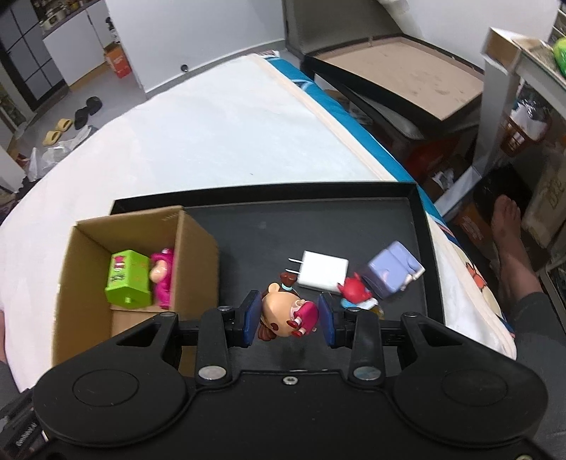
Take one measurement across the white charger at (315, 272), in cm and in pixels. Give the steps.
Real span ≈ 3.6 cm
Endpoints: (312, 288), (320, 253)
Apparent span = √((320 − 312)² + (288 − 253)²) = 36 px
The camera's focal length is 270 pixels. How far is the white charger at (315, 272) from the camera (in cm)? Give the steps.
Depth = focal length × real span ÷ apparent span = 270 × 3.6 ÷ 36 = 27.0 cm
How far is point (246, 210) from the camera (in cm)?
31.8
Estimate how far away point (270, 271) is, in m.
0.284
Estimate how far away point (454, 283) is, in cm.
25.6
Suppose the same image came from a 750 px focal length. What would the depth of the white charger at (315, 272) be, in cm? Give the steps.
Depth = focal length × real span ÷ apparent span = 750 × 3.6 ÷ 36 = 75.0 cm
